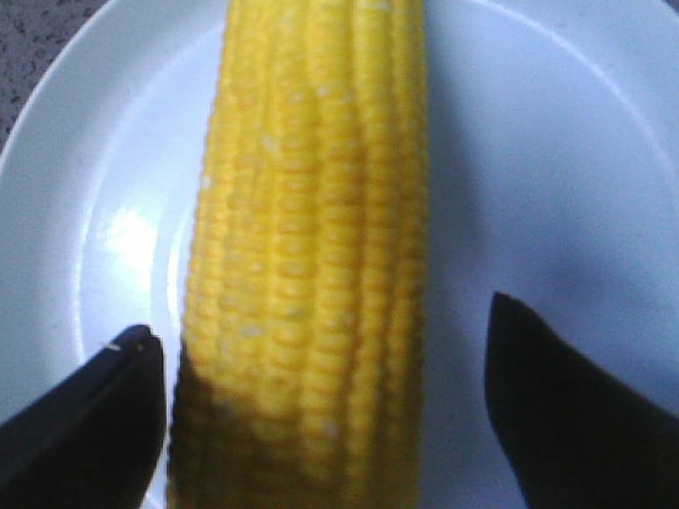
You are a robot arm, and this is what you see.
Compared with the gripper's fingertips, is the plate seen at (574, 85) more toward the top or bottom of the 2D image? Top
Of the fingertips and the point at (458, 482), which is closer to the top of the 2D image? The fingertips
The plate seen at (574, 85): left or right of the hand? Right
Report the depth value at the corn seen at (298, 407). 0.104 m
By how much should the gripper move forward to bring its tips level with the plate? 0.053 m
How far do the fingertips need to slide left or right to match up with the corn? 0.006 m left
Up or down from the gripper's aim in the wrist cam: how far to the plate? 0.044 m up
